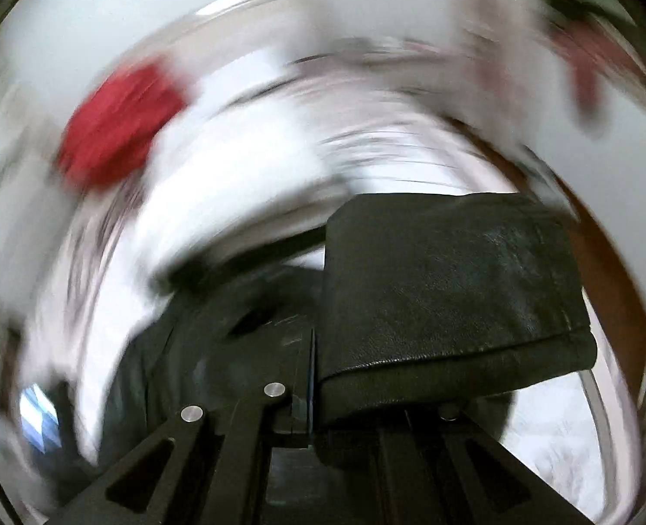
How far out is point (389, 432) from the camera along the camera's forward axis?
61 millimetres

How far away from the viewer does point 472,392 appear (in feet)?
0.183

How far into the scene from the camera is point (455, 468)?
4.4 centimetres

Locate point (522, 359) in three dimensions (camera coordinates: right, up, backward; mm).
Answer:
(53, -25, -53)

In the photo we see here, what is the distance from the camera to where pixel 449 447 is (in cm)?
5.3

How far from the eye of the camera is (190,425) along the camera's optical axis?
6.2 centimetres

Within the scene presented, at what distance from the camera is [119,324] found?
300 mm

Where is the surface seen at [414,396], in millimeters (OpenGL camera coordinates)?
(23, -33, -58)

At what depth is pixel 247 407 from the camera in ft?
0.235

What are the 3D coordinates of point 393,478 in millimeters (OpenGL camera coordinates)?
(16, -48, -44)

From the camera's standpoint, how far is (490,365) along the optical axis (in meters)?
0.055

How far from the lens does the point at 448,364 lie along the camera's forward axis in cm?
5.9
